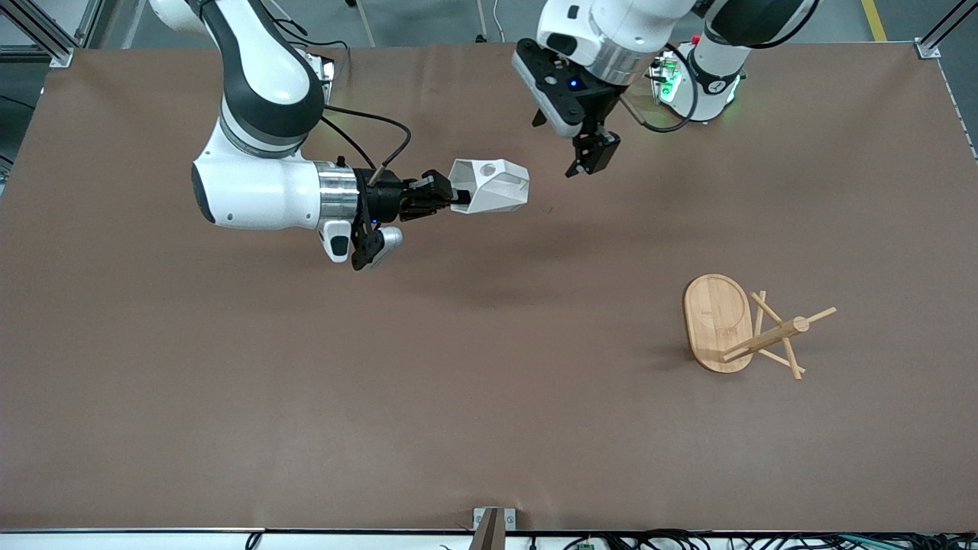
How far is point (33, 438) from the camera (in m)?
1.037
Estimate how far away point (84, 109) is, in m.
1.332
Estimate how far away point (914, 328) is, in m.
1.083
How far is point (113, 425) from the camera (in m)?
1.043
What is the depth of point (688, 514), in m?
0.962
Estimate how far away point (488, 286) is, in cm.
114.1
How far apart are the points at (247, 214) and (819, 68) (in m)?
1.477
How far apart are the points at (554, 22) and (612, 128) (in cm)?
80.6
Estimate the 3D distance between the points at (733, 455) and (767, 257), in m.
0.457
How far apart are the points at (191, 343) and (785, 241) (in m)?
1.374
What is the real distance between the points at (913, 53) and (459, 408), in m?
1.533
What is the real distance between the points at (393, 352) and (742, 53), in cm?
100.0
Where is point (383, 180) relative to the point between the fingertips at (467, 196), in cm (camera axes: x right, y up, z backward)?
-10.8, 0.4, 11.3
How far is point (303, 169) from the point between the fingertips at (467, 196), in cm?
25.6
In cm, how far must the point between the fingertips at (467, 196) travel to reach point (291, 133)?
30.1
